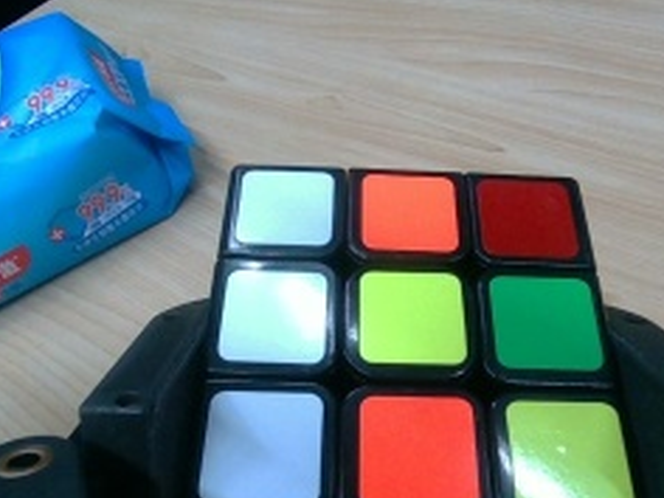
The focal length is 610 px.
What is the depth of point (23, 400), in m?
0.239
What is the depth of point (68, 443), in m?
0.069
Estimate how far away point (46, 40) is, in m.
0.282
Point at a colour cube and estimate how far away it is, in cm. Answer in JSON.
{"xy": [412, 448], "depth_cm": 8.1}
